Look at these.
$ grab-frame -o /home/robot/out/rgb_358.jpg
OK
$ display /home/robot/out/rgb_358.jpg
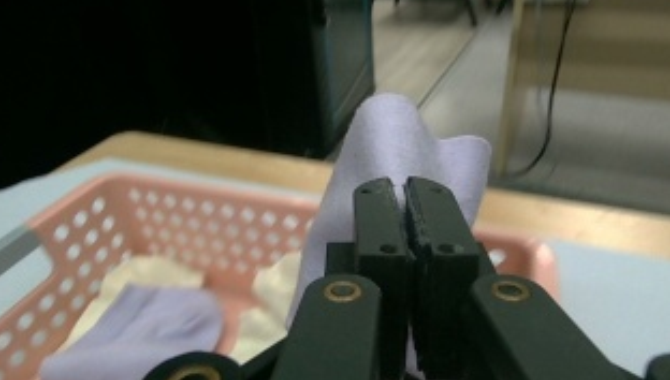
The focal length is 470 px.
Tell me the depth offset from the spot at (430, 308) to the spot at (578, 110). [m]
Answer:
The spot at (578, 110) sits 1.98 metres further back.
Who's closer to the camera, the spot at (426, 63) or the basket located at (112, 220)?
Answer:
the basket located at (112, 220)
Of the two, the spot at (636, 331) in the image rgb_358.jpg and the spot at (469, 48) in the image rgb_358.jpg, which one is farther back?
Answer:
It's the spot at (469, 48) in the image rgb_358.jpg.
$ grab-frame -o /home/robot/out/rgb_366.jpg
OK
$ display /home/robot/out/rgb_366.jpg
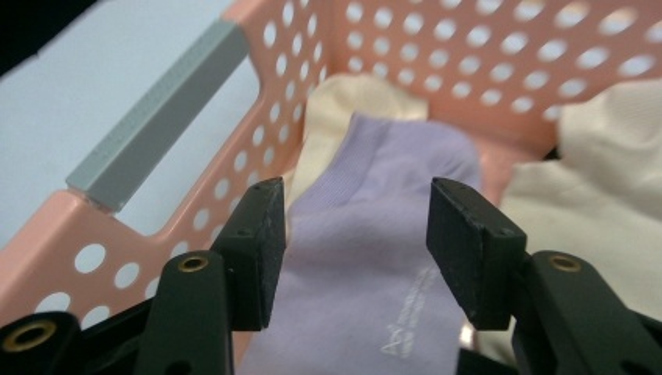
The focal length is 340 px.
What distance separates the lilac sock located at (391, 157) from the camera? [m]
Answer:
Somewhere near 0.16 metres.
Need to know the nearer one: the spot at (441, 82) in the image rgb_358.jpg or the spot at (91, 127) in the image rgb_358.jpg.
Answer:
Should be the spot at (91, 127) in the image rgb_358.jpg.
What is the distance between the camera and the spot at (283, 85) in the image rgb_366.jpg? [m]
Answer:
Roughly 0.16 metres from the viewpoint.
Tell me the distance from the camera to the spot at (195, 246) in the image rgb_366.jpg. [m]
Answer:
Somewhere near 0.14 metres.
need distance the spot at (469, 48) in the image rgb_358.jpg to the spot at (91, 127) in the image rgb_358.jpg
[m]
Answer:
Approximately 2.22 metres.
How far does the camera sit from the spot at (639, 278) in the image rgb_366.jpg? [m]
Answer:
Around 0.12 metres.
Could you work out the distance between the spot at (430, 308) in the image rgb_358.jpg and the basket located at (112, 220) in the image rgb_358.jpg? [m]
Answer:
Estimated: 0.30 metres.
